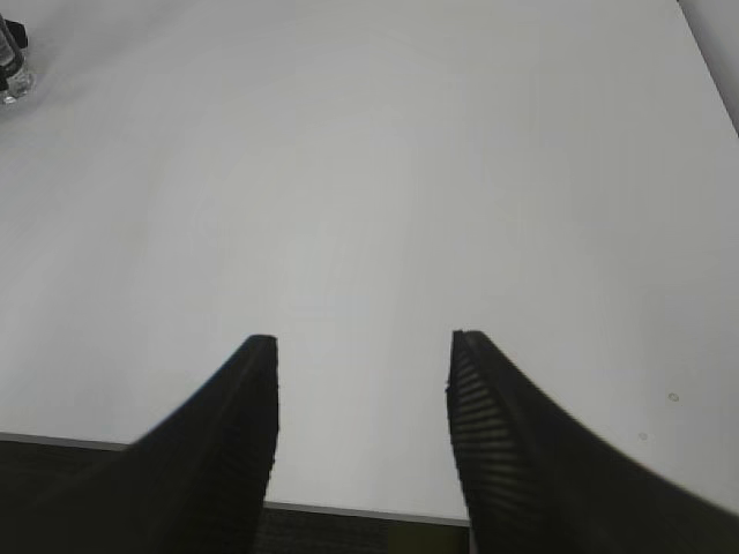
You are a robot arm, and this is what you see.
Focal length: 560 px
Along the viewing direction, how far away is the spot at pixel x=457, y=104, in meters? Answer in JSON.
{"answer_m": 0.542}
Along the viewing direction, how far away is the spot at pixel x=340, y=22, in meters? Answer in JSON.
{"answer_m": 0.616}
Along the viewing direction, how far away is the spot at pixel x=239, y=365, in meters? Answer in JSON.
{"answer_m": 0.101}
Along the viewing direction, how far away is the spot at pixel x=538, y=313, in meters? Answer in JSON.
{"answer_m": 0.405}
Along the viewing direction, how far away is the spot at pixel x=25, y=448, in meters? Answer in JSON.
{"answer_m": 0.339}
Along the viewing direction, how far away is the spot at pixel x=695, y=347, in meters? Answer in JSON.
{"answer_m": 0.392}
